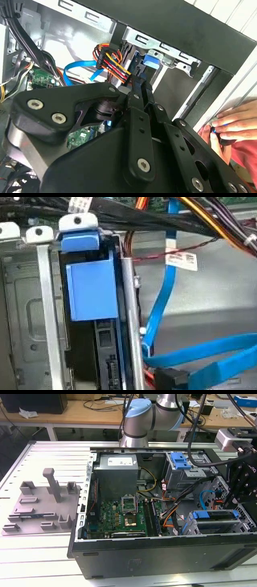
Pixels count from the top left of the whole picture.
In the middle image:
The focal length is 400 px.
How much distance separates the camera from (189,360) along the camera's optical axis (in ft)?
0.745

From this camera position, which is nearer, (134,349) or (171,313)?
(134,349)

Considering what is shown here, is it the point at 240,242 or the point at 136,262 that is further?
the point at 136,262

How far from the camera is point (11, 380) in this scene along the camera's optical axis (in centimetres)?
31.2

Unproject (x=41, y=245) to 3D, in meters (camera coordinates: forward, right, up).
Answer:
(0.180, -0.040, 0.022)

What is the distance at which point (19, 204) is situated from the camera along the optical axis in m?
0.269

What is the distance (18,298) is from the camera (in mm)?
332

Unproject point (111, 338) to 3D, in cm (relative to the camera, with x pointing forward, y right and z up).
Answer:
(18.7, -0.8, -2.1)

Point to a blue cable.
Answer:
(232, 364)

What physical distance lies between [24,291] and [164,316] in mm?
121

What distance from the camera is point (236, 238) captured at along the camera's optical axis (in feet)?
0.869

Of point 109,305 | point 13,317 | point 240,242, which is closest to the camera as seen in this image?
point 109,305

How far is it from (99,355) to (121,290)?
0.106 feet

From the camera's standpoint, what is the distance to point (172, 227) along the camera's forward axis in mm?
265

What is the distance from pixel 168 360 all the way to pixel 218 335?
129mm

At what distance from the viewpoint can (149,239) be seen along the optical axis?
12.68 inches

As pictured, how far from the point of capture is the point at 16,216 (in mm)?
293

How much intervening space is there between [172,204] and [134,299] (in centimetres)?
11.3
